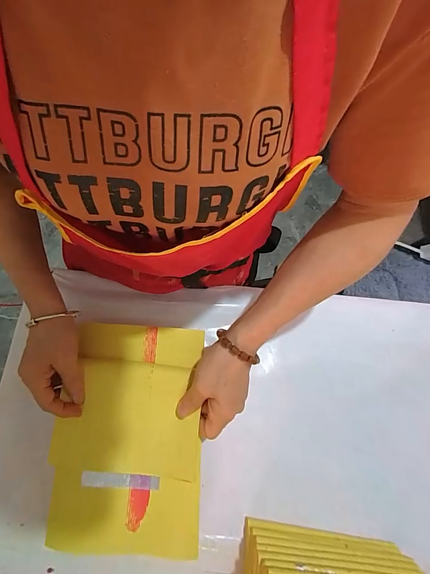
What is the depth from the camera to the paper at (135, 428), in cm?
32.7
